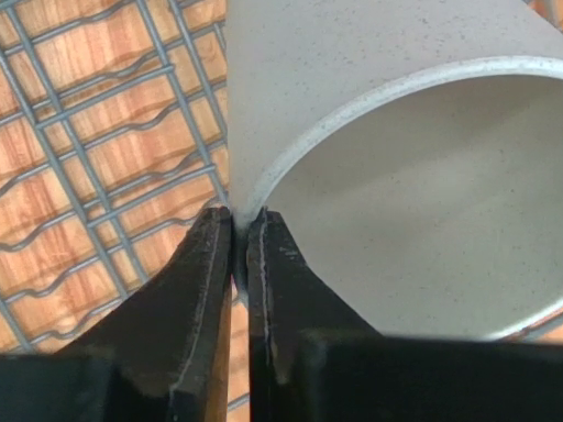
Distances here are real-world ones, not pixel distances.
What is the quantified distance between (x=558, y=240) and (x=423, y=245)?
0.112ft

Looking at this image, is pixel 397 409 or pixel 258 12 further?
pixel 258 12

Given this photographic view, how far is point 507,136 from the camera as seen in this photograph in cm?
18.5

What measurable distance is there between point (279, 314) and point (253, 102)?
0.200 ft

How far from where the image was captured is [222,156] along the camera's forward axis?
1.242ft

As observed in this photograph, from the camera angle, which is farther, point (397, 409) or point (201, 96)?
point (201, 96)

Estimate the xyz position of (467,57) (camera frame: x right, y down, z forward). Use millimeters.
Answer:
(30, -25, 116)

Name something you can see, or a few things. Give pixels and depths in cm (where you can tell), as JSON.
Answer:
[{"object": "grey wire dish rack", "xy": [36, 76]}, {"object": "tall beige cup", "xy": [401, 76], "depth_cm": 11.5}]

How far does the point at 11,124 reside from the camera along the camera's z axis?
1.092ft

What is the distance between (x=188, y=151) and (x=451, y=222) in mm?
207

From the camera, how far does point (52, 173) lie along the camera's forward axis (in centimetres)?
34.9

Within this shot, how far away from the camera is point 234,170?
138mm

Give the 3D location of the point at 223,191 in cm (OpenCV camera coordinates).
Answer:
(-3.1, -1.1, 38.1)

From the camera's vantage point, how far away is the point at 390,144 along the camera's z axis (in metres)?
0.205

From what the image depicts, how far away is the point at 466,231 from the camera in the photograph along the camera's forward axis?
0.188 meters

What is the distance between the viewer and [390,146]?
0.205 meters

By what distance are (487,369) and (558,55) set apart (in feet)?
0.319

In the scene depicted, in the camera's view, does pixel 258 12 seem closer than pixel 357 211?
Yes
